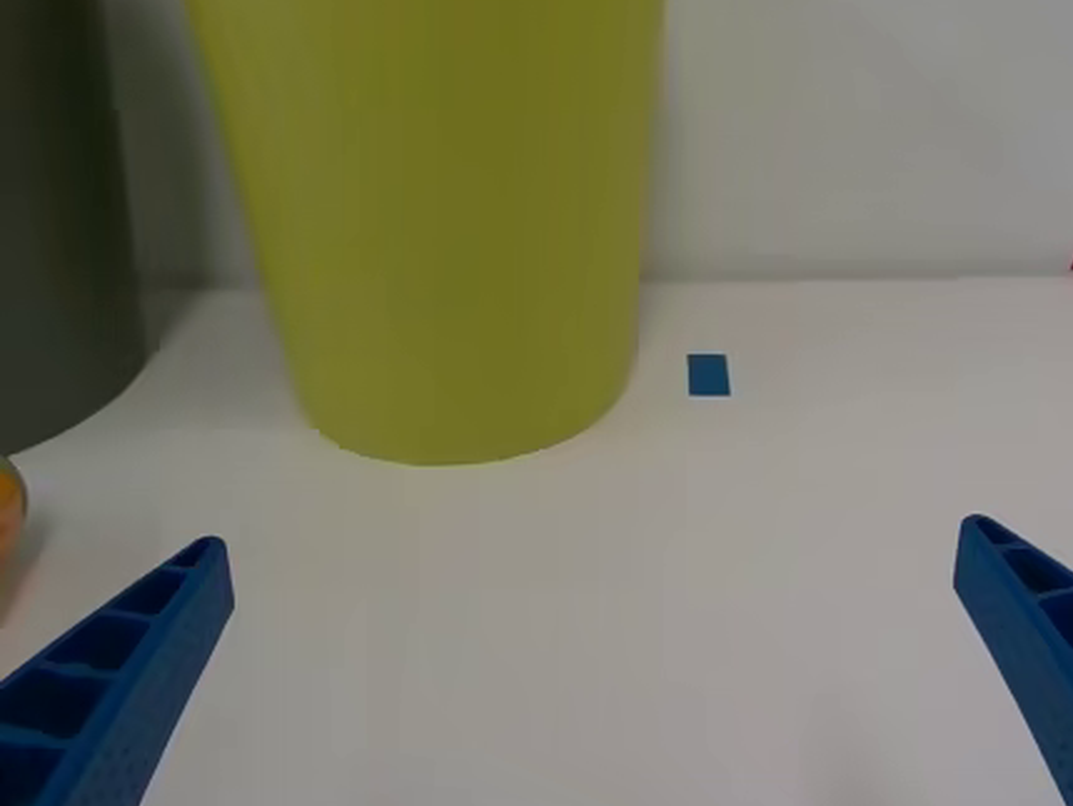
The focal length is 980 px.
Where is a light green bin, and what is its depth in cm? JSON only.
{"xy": [427, 148], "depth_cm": 33.3}
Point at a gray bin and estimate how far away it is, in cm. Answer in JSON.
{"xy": [53, 148], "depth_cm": 39.3}
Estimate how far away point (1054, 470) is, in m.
0.393
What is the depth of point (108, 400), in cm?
44.8
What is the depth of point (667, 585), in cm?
33.8
